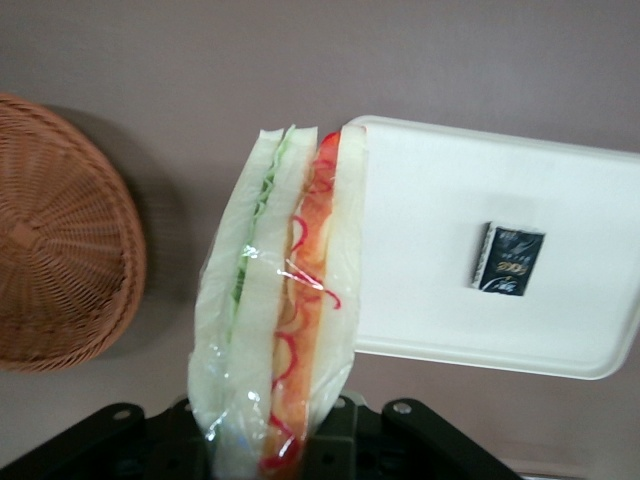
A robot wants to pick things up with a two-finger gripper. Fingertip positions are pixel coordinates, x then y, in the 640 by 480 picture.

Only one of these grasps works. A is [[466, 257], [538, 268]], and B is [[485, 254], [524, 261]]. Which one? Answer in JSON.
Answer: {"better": "A", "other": "too_narrow"}

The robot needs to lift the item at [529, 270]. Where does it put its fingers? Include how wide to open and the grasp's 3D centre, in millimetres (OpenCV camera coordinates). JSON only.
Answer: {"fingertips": [[471, 252], [538, 263]], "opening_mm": 78, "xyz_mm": [204, 14, 433]}

